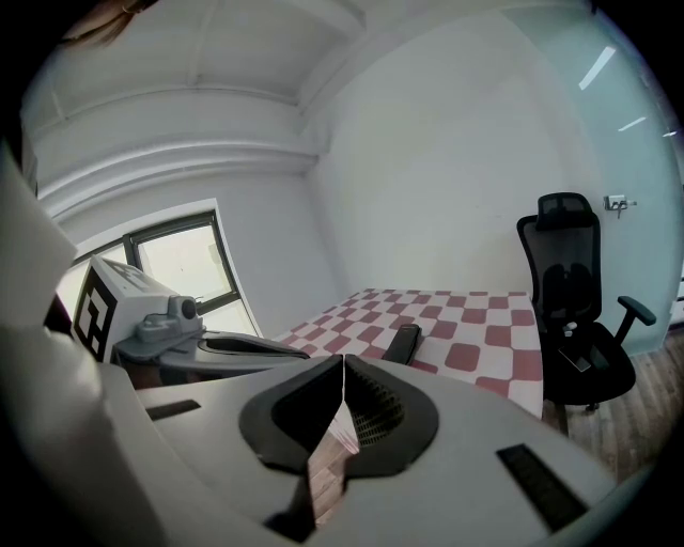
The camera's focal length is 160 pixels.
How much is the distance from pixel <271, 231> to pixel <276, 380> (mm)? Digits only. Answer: 1619
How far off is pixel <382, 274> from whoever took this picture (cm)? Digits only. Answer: 146.9
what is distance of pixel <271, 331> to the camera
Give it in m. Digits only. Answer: 1.397
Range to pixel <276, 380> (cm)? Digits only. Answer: 6.3
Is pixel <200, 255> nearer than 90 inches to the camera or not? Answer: Yes.
